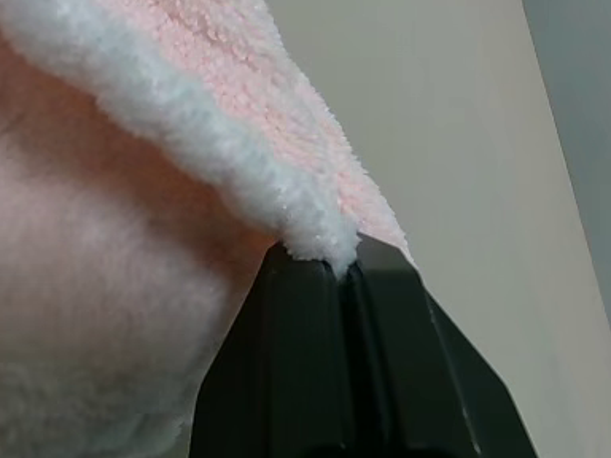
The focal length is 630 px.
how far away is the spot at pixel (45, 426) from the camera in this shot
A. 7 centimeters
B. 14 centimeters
A. 7 centimeters
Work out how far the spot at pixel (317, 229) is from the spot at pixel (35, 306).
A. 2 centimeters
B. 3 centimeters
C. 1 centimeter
B. 3 centimeters
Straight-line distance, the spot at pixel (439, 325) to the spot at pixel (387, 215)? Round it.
3 centimeters.
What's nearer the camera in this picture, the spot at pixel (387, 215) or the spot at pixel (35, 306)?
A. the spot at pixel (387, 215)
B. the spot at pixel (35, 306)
B. the spot at pixel (35, 306)
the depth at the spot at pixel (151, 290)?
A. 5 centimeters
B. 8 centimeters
B. 8 centimeters
